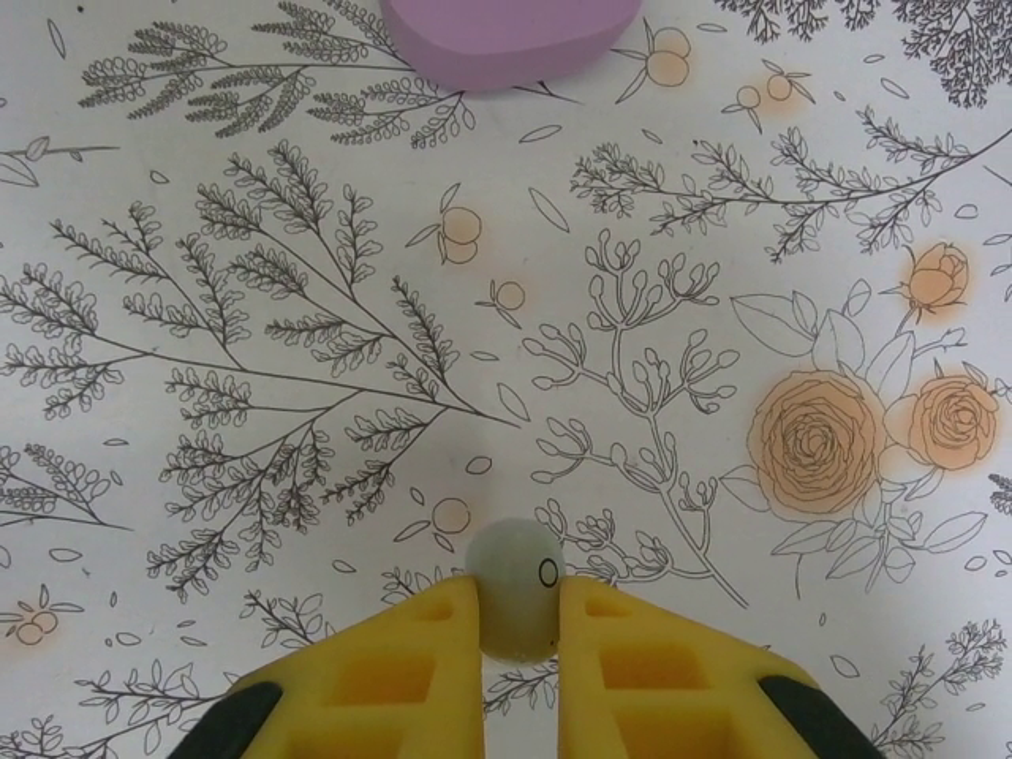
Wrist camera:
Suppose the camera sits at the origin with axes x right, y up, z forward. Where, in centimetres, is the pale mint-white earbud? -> (0.1, -2.8, 8.7)
